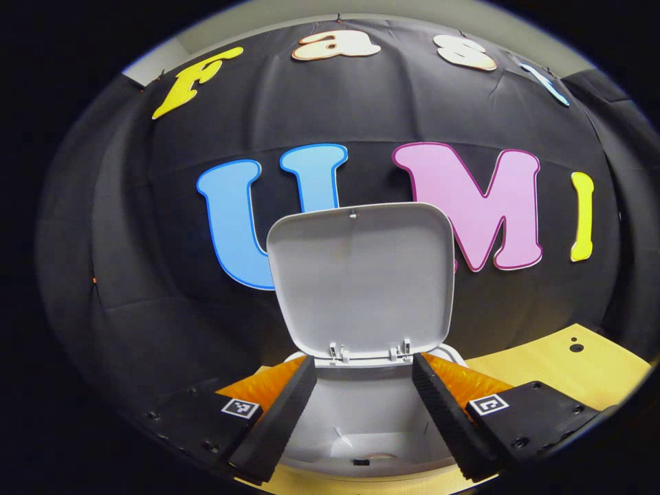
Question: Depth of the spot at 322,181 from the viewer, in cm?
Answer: 39.2 centimetres or so.

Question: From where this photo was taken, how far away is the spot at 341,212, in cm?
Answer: Roughly 20.5 centimetres from the viewpoint.

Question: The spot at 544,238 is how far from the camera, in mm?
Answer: That's 333 millimetres.

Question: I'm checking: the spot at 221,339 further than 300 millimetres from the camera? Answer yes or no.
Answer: yes

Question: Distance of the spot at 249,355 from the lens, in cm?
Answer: 55.1 centimetres or so.

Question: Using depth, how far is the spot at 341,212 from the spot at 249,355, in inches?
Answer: Approximately 23.1 inches.

